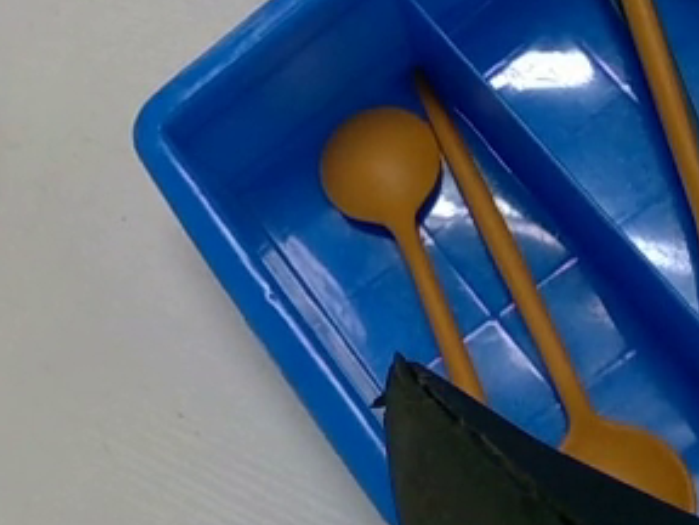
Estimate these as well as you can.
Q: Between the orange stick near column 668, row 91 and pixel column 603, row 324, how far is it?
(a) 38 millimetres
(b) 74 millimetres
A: b
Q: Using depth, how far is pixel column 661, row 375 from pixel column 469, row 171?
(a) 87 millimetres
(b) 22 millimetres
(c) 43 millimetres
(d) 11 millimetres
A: a
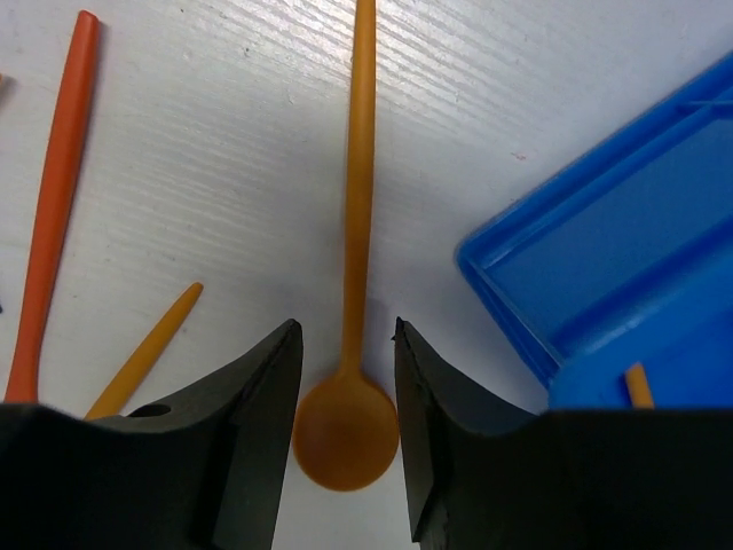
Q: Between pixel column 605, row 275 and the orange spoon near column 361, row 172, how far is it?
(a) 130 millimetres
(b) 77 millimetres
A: b
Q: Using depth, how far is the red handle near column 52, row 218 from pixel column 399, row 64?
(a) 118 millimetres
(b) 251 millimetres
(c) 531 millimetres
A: a
